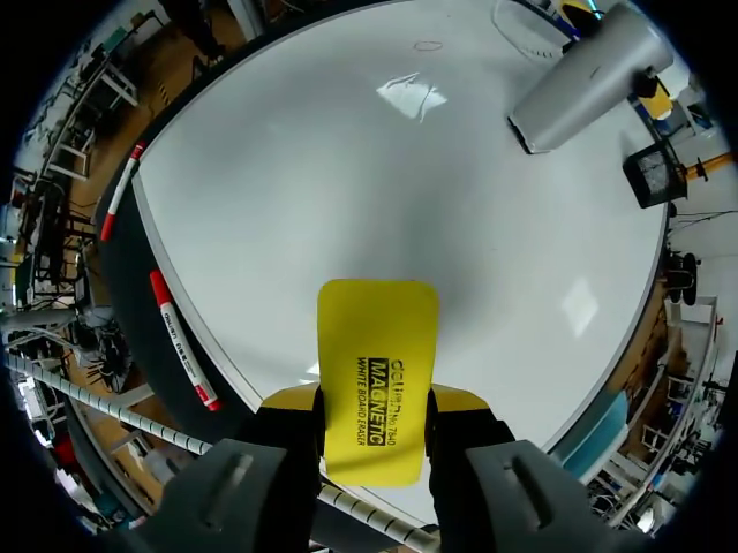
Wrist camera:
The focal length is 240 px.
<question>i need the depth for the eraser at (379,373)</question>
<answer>about 0.089 m</answer>
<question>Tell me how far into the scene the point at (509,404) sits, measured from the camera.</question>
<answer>about 0.168 m</answer>
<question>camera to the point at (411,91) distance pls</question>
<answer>about 0.175 m</answer>
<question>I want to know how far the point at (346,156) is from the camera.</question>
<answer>about 0.173 m</answer>
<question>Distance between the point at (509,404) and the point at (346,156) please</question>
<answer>about 0.249 m</answer>
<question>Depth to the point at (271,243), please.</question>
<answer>about 0.170 m</answer>
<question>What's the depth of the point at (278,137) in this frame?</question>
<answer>about 0.173 m</answer>
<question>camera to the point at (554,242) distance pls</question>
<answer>about 0.172 m</answer>
